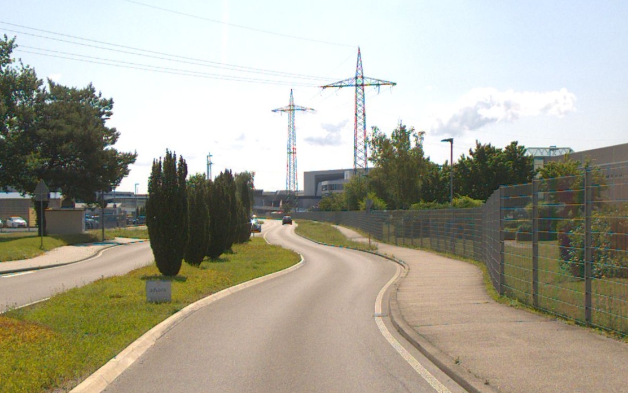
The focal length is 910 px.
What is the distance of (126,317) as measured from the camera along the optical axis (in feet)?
47.2

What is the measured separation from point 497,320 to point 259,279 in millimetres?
12982

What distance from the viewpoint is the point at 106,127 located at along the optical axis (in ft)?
216

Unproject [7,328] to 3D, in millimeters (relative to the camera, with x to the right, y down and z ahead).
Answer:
(-4016, 1651, 11778)

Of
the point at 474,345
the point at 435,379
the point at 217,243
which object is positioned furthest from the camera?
the point at 217,243

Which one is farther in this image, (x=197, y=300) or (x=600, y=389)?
(x=197, y=300)

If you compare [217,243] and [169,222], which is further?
[217,243]

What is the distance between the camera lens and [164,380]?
912cm

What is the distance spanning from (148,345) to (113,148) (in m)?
52.0

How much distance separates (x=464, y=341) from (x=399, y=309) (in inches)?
180

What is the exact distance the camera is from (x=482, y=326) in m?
12.8

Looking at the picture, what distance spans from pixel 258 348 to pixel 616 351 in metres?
4.31

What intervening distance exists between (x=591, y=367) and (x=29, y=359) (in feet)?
18.6

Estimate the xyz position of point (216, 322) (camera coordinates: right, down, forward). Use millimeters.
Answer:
(-1592, 1959, 14813)

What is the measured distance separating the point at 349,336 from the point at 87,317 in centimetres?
450

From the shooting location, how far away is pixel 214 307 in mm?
17565

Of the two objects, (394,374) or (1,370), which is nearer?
(1,370)

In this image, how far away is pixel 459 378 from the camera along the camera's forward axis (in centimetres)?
922

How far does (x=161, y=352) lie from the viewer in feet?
36.9

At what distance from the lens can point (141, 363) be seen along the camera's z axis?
10.3 meters

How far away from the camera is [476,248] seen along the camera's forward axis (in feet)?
113

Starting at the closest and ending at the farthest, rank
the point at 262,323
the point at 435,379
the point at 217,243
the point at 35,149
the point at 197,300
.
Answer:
1. the point at 435,379
2. the point at 262,323
3. the point at 197,300
4. the point at 217,243
5. the point at 35,149

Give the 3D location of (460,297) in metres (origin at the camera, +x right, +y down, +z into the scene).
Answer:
(2.81, 1.86, 17.55)
